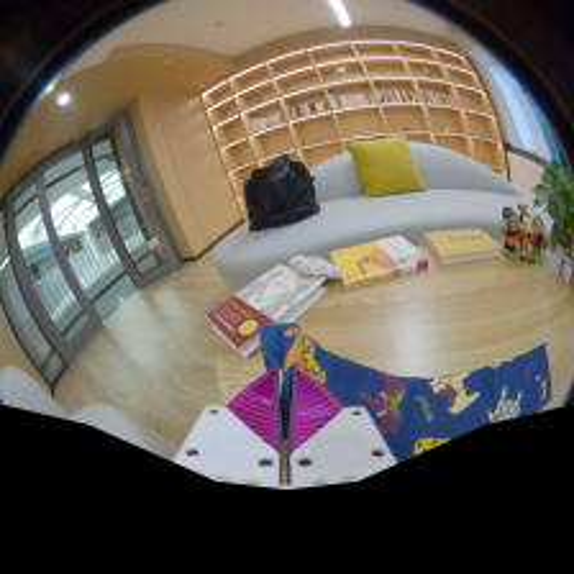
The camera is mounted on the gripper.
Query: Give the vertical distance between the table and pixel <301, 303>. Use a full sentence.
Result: Relative to the table, the height of pixel <301, 303> is 0.020 metres.
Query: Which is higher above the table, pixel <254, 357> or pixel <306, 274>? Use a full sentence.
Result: The one that's higher is pixel <306, 274>.
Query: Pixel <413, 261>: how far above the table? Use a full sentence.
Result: Pixel <413, 261> is 0.022 metres above the table.
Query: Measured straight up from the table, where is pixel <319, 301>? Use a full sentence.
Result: Relative to the table, the height of pixel <319, 301> is 0.000 metres.
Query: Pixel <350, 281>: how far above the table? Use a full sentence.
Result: Measured up from the table, pixel <350, 281> is at 0.019 metres.
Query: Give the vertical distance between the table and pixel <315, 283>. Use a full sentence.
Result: Pixel <315, 283> is 0.040 metres above the table.
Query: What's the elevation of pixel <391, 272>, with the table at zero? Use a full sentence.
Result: Pixel <391, 272> is 0.017 metres above the table.
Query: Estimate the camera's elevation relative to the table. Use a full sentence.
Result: The camera is 0.270 metres above the table.
